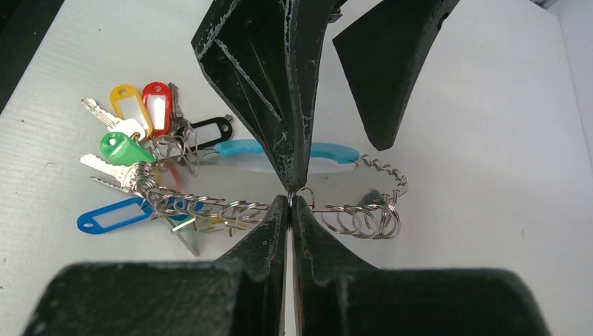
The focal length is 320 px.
### What's the depth to the surface at (453, 177)?
The surface at (453, 177) sits about 36.3 centimeters away.

### What's the depth to the surface at (489, 67)?
The surface at (489, 67) sits about 45.7 centimeters away.

### What's the depth to the surface at (160, 241)?
The surface at (160, 241) sits about 22.9 centimeters away.

### What's the depth to the surface at (24, 165)?
The surface at (24, 165) sits about 21.1 centimeters away.

### What's the depth to the surface at (347, 241)?
The surface at (347, 241) sits about 28.8 centimeters away.

### What's the depth to the surface at (228, 120)?
The surface at (228, 120) sits about 27.5 centimeters away.

